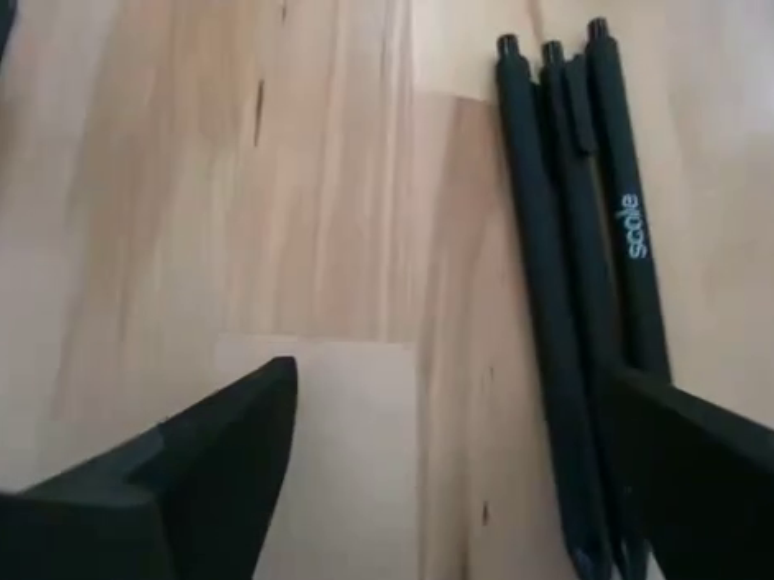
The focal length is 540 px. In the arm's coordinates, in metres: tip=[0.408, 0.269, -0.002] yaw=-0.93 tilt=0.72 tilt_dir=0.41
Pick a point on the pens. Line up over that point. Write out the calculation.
Pens: pixel (584, 281)
Going straight down, the gripper lands at: (440, 395)
Offset right in the picture ≈ 0.038 m
Offset up in the picture ≈ 0.029 m
Picture right, in the arm's axes = (cos(yaw), sin(yaw)) = (cos(-0.93), sin(-0.93)) = (0.598, -0.802)
Picture up, in the arm's axes = (-sin(yaw), cos(yaw)) = (0.802, 0.598)
Move = offset right * picture right + offset up * picture up = 0.038 * (0.598, -0.802) + 0.029 * (0.802, 0.598) = (0.046, -0.013) m
New position = tip + move = (0.408, 0.269) + (0.046, -0.013) = (0.454, 0.256) m
Distance to move = sqrt(0.046^2 + (-0.013)^2) = 0.048 m
Lined up already (within 0.02 m)? 0.048 >= 0.02, so no
